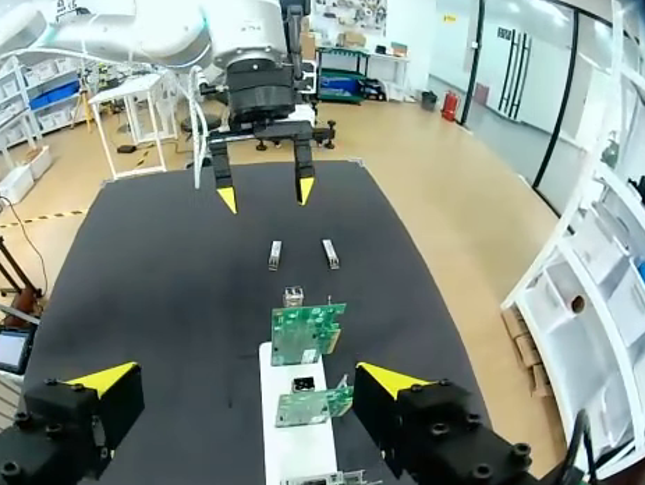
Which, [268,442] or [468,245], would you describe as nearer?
[268,442]

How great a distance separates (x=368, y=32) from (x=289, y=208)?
4421 millimetres

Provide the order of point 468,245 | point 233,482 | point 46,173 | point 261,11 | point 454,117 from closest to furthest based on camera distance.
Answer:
point 233,482, point 261,11, point 468,245, point 46,173, point 454,117

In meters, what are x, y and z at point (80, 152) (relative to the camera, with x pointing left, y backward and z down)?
(2.548, -2.287, -1.074)

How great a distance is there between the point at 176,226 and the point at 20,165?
10.323ft

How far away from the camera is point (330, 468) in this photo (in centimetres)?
26.0

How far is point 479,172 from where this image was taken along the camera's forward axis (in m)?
2.71

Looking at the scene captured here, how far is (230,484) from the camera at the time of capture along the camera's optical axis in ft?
0.75

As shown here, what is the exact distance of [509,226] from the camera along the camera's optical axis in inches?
81.53

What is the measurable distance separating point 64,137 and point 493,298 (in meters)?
4.89

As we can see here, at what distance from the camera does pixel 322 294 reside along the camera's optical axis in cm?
44.4

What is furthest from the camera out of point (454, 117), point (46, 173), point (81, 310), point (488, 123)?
point (454, 117)

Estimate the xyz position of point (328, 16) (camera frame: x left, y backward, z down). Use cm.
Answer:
(-29.4, -330.4, -323.1)

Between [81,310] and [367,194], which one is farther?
[367,194]

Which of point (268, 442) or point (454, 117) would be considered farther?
point (454, 117)

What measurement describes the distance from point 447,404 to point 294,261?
0.43 meters

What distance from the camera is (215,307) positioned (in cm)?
39.9

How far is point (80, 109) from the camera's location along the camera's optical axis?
2.73 metres

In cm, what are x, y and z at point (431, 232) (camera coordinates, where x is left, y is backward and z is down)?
(-71.9, -184.3, -7.6)

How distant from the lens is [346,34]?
3.52 meters

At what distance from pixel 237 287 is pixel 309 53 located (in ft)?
11.56

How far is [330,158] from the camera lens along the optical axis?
240.8cm

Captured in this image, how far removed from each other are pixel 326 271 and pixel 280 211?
17.1 cm
